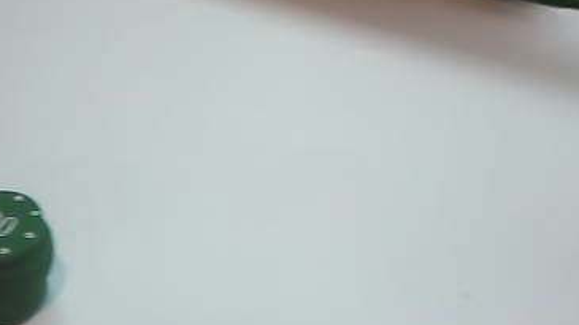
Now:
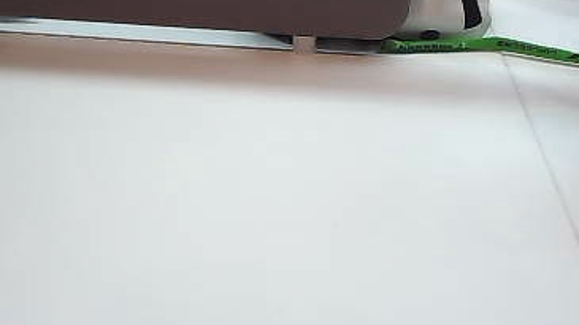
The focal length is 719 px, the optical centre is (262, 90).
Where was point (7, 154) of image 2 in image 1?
[99, 101]
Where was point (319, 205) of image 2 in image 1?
[447, 253]
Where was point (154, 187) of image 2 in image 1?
[262, 189]
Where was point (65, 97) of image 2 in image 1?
[163, 14]
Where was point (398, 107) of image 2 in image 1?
[542, 99]
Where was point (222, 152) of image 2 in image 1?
[339, 143]
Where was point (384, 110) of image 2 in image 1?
[525, 101]
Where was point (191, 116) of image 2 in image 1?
[304, 73]
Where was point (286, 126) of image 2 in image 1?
[412, 109]
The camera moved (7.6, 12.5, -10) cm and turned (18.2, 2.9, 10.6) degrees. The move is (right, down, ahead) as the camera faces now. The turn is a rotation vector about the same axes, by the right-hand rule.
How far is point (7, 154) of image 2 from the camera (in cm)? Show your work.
Match in image 1: (99, 101)
Lens distortion: small
Corrected for the turn = (99, 101) rotated by (-18.2, -2.9, -10.6) degrees = (76, 376)
Disparity in y = 376 - 154 = 222 px
Pixels from centre = 376 - 90 = 286 px
Depth = (focal length × move down - pixels from centre × move ahead) / disparity = (719 × 12.5 - 286 × (-10)) / 222 = (8987.5 - (-2860)) / 222 = 11847.5 / 222 = 53.4 cm
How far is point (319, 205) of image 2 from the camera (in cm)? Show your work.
Match in image 1: (447, 253)
Lens distortion: small
Corrected for the turn = (447, 253) rotated by (-18.2, -2.9, -10.6) degrees = (482, 475)
Disparity in y = 475 - 205 = 270 px
Pixels from centre = 475 - 90 = 385 px
Depth = (focal length × move down - pixels from centre × move ahead) / disparity = (719 × 12.5 - 385 × (-10)) / 270 = (8987.5 - (-3850)) / 270 = 12837.5 / 270 = 47.5 cm
